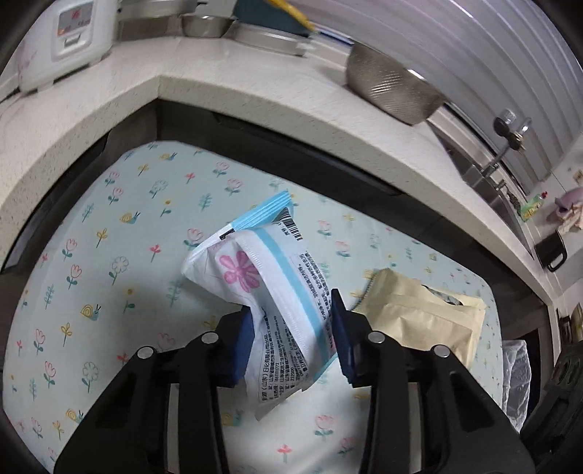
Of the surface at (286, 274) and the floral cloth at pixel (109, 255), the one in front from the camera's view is the surface at (286, 274).
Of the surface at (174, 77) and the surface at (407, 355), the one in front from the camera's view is the surface at (407, 355).
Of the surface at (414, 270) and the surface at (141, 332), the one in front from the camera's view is the surface at (141, 332).
